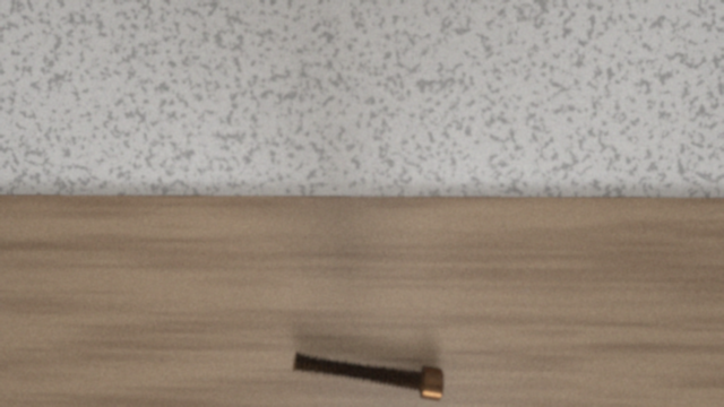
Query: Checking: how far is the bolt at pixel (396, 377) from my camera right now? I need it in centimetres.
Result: Close to 12.0 cm.
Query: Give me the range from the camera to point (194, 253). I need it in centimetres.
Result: About 12.4 cm from the camera.
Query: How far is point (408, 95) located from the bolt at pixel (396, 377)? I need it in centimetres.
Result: Roughly 8.3 cm in a straight line.
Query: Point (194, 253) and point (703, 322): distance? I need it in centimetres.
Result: About 15.5 cm apart.
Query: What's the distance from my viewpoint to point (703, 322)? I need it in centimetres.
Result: Point (703, 322) sits about 12.2 cm away.
